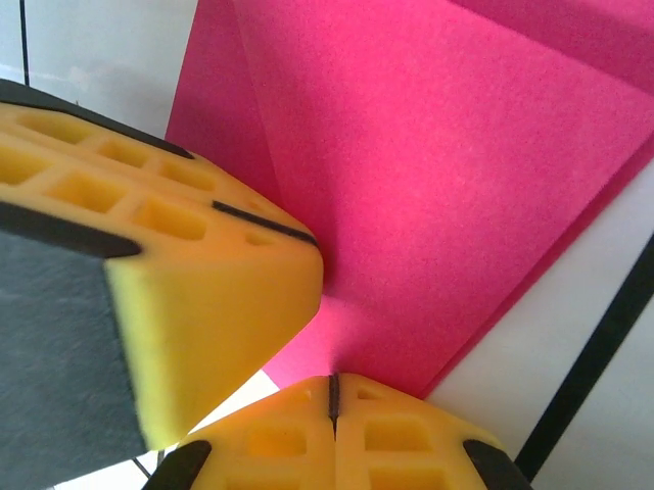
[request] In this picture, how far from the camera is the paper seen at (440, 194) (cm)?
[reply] 7.1
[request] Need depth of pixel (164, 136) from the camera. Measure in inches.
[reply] 4.5
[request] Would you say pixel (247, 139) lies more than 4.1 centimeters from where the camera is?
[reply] Yes
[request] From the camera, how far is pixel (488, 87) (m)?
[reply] 0.063
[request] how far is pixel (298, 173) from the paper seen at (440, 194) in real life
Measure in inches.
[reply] 1.3
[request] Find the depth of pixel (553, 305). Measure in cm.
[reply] 6.5
